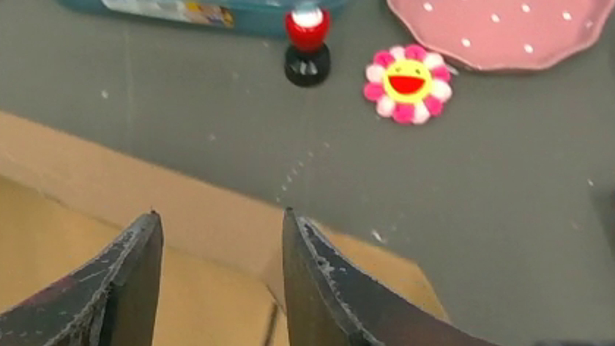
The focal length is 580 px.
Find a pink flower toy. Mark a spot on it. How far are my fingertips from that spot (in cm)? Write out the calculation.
Where the fingertips would meet: pixel (221, 223), depth: about 14.9 cm
Pink flower toy: pixel (409, 78), depth: about 48.0 cm
Ahead = object depth - fingertip depth = 48.0 - 14.9 = 33.1 cm
Right of the fingertips: about 14.9 cm
Down from the fingertips: about -7.6 cm
Distance = sqrt(ahead^2 + right^2 + down^2) = sqrt(33.1^2 + 14.9^2 + (-7.6)^2) = 37.1 cm
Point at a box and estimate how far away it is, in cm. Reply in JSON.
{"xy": [12, 200], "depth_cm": 37.2}
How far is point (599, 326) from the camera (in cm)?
39.6
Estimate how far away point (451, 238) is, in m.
0.435
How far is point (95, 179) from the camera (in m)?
0.292
